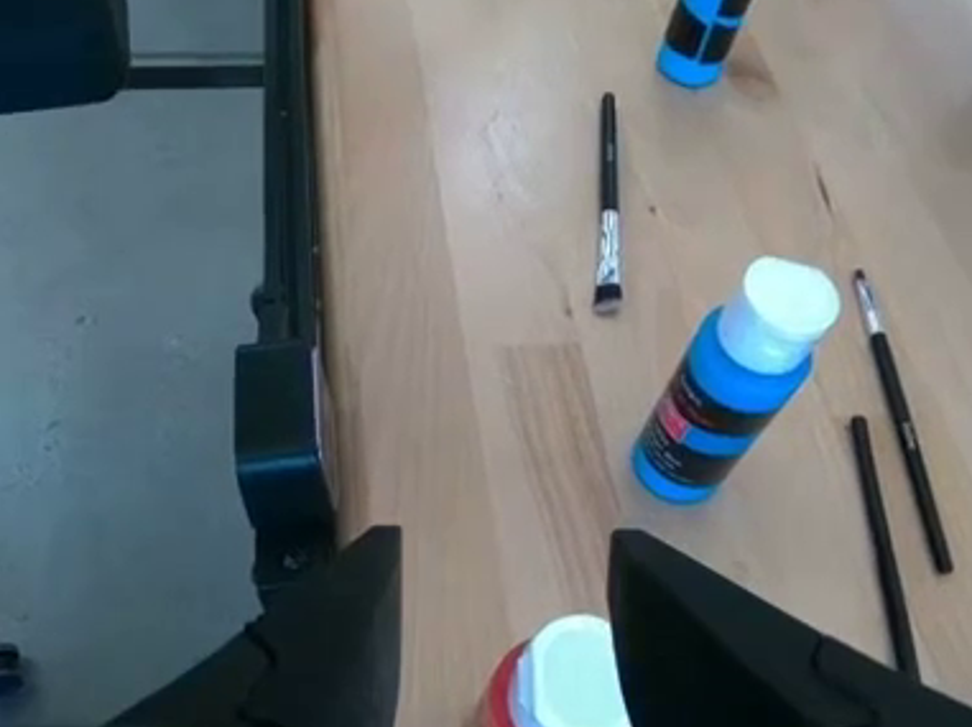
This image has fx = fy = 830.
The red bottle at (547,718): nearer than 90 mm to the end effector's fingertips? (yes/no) yes
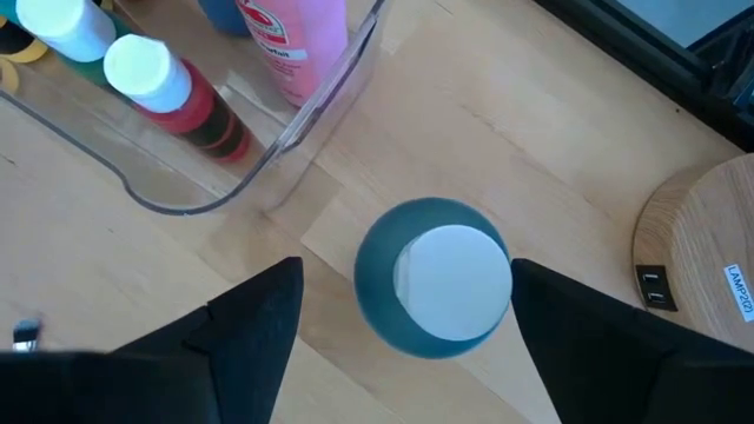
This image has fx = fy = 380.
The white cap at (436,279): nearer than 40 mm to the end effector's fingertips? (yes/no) yes
